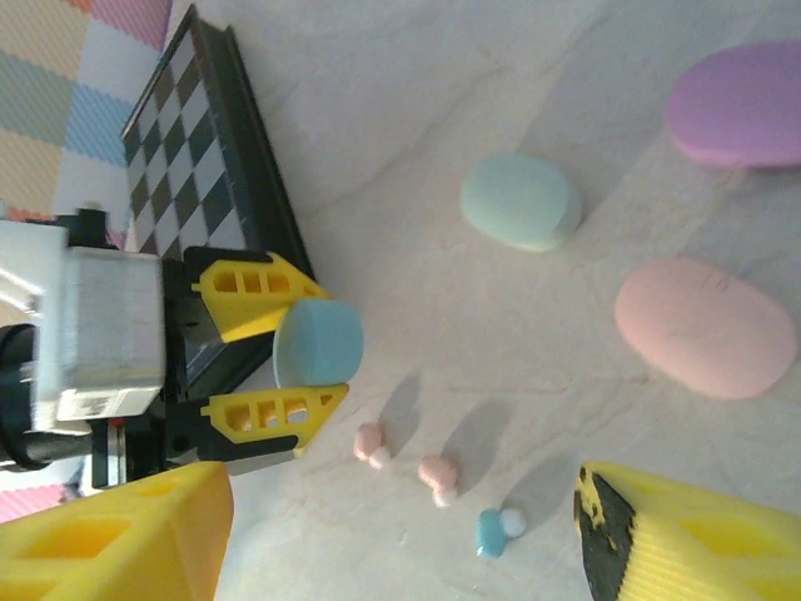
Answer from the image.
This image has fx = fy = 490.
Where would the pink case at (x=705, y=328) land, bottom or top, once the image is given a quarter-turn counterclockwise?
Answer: top
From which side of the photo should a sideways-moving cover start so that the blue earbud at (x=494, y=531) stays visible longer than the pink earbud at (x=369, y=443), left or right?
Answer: left
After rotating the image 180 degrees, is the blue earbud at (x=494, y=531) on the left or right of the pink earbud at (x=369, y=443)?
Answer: left
